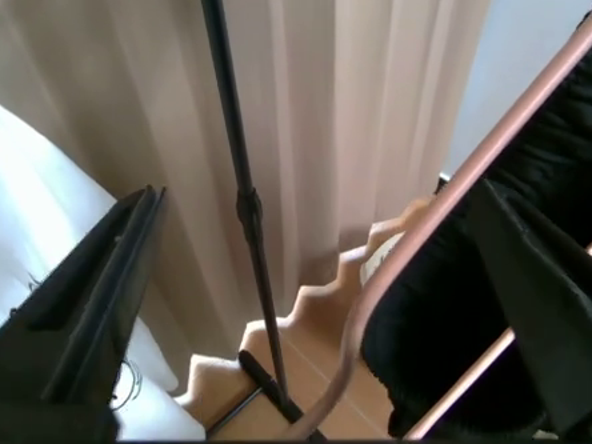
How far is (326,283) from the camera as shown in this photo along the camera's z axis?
142.9 cm

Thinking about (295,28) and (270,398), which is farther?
(270,398)

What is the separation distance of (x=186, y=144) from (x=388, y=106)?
0.568 m

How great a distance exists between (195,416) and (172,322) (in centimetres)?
29.0

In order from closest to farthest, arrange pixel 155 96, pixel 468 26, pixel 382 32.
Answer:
1. pixel 155 96
2. pixel 382 32
3. pixel 468 26

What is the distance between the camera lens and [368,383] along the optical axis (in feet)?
3.984

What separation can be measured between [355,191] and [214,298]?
0.505m

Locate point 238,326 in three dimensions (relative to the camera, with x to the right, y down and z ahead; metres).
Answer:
(-0.160, 0.287, 1.207)

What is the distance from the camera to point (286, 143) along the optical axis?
90.3 centimetres

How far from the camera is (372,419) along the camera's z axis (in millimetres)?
1154

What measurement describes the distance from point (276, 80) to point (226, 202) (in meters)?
0.293

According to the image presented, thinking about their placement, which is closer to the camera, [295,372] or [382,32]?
[382,32]

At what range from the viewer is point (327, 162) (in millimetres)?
1055

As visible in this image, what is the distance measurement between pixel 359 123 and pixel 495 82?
46.9cm

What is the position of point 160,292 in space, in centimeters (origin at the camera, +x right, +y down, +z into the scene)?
(-30.9, 16.1, 99.0)

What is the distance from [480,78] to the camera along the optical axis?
1.255m

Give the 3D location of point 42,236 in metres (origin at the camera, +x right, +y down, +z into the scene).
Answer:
(-0.313, 0.018, 0.527)

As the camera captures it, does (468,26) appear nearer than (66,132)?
No

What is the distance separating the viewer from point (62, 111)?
0.624 metres

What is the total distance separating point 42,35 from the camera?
20.95 inches

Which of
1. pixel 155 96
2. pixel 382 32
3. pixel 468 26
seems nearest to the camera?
pixel 155 96

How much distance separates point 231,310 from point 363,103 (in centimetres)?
61.4

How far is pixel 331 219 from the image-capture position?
121.8 cm
